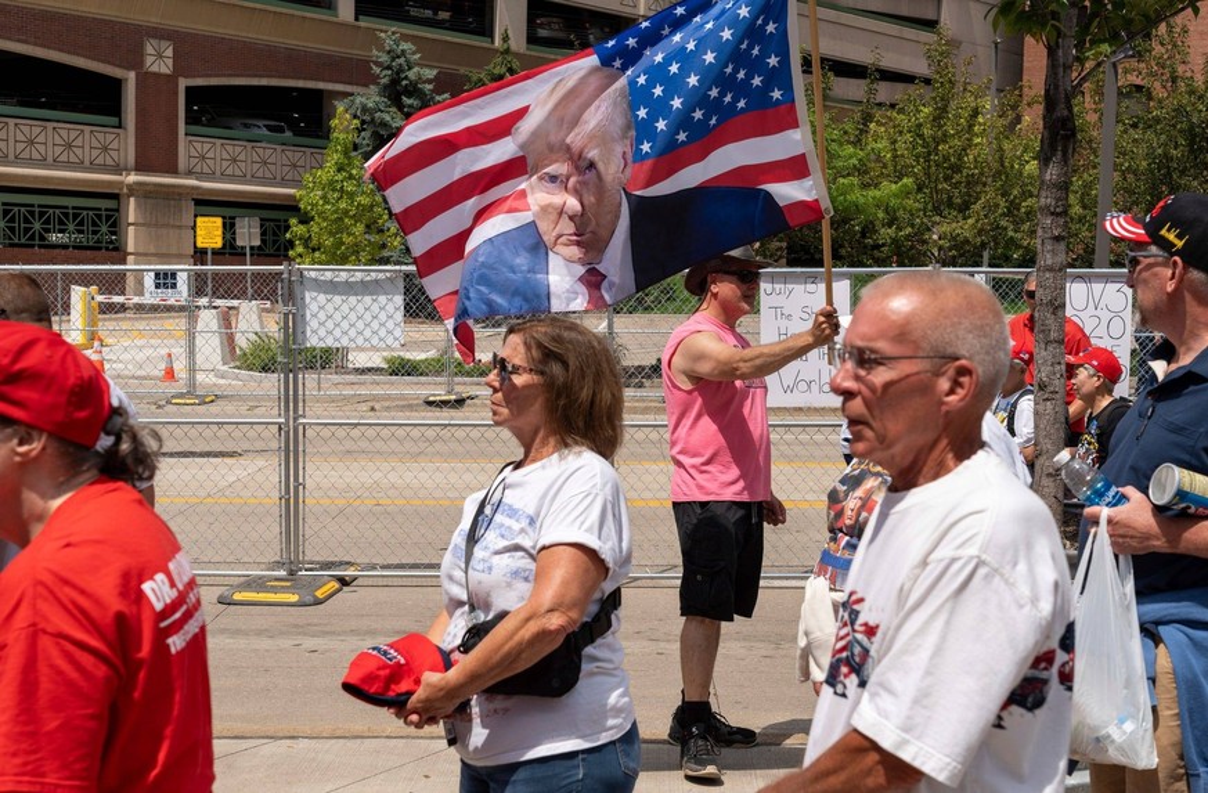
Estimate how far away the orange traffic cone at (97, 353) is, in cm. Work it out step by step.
Endpoints: (96, 334), (101, 372)
True span ≈ 36.4 cm
Apparent span = √((101 − 96)² + (372 − 334)²) = 38 px
Focal length ≈ 1370 px
Depth = focal length × true span ÷ apparent span = 1370 × 36.4 ÷ 38 = 1312.3 cm
